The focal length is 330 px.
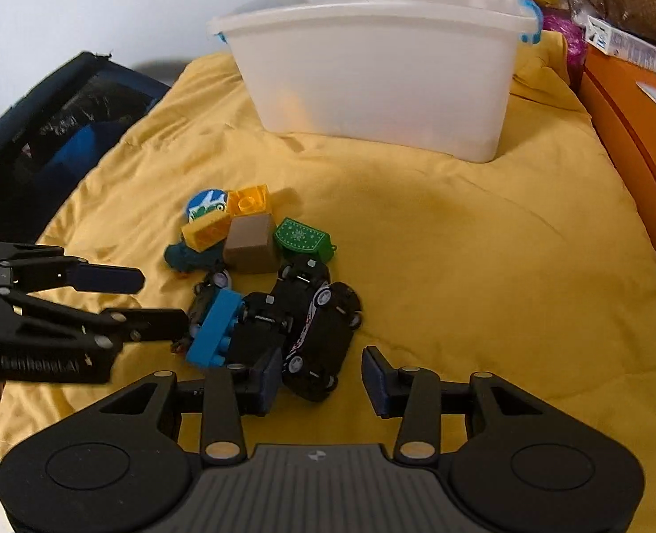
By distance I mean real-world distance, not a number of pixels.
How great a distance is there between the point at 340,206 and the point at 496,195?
12.3 cm

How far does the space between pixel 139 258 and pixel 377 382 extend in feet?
0.776

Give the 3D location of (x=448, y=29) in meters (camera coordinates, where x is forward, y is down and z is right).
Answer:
(0.167, -0.158, 0.080)

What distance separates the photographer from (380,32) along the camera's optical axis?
190mm

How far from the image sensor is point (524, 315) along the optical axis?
171mm

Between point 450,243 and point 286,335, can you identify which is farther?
point 450,243

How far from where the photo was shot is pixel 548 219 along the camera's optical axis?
0.676 ft

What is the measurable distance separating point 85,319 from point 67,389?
0.141 meters

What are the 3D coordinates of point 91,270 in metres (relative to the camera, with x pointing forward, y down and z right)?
(0.172, 0.002, -0.151)

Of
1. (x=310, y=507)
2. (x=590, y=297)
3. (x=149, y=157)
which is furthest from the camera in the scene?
(x=149, y=157)

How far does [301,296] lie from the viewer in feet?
0.601

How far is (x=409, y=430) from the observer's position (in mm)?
63

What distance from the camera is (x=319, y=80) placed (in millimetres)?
251

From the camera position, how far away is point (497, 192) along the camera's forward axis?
9.10 inches

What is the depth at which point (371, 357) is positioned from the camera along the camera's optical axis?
0.117 metres

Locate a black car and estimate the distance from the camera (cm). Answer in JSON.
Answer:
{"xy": [321, 342], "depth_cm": 15.8}

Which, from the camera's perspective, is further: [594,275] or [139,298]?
[139,298]

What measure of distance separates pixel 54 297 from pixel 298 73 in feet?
1.036

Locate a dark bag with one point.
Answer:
(59, 123)
